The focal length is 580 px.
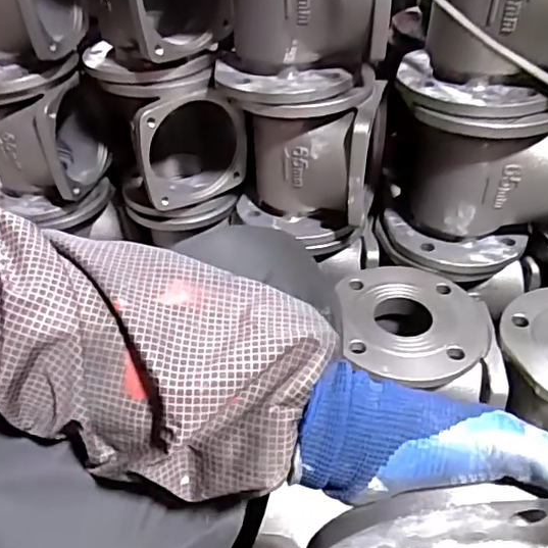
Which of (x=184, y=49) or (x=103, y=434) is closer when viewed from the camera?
(x=103, y=434)

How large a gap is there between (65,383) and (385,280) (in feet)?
1.665

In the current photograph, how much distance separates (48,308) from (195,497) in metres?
0.117

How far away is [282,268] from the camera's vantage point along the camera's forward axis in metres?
0.358

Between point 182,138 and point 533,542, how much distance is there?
2.223ft

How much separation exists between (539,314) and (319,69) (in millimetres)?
368

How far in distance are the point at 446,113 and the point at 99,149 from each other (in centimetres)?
51.2

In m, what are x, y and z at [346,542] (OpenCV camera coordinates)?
(0.036, 0.133, 0.292)

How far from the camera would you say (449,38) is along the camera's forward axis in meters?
0.584

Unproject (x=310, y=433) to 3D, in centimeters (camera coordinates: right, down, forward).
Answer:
(1.6, 7.3, 26.7)

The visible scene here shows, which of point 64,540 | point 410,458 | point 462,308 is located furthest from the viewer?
point 462,308

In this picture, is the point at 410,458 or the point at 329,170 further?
the point at 329,170

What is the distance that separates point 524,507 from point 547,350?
386 mm

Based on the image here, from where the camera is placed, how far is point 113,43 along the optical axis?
72.1 centimetres

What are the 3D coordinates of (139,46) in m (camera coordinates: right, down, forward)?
(-0.164, -0.277, 0.692)

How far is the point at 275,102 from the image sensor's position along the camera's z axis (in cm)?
63.9

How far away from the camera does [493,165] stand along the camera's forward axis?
0.646 meters

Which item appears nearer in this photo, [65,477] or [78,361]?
[78,361]

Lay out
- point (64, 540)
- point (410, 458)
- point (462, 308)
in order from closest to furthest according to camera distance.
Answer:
point (410, 458), point (64, 540), point (462, 308)

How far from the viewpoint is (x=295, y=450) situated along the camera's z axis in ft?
0.878

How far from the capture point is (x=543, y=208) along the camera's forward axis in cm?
68.6

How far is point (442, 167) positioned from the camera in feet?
2.263

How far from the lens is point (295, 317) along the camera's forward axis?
0.916 ft
